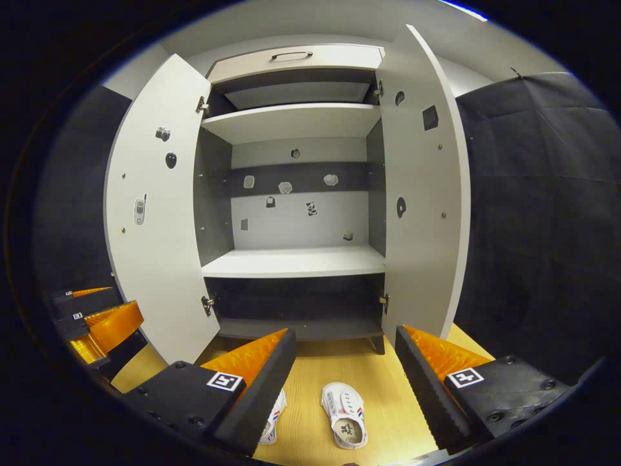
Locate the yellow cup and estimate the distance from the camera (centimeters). I don't see a yellow cup.
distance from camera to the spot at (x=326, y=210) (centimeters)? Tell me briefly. Estimated at 71.6 cm.
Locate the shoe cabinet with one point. (x=295, y=262)
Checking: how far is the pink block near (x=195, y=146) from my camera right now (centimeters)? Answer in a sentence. I'd need a view that shows the pink block, and this one doesn't.
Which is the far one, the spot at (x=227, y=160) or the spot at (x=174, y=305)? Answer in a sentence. The spot at (x=227, y=160) is deeper.
